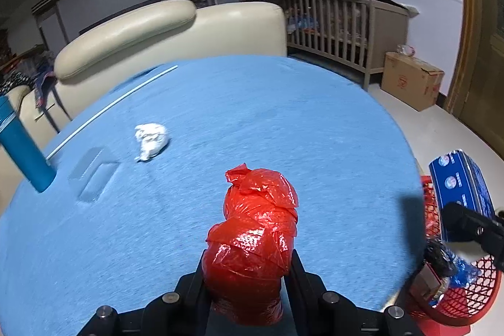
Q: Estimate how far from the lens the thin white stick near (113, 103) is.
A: about 501 millimeters
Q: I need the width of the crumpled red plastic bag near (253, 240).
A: about 39 millimeters
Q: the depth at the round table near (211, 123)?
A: about 335 millimeters
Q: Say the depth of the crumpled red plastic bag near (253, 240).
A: about 89 millimeters
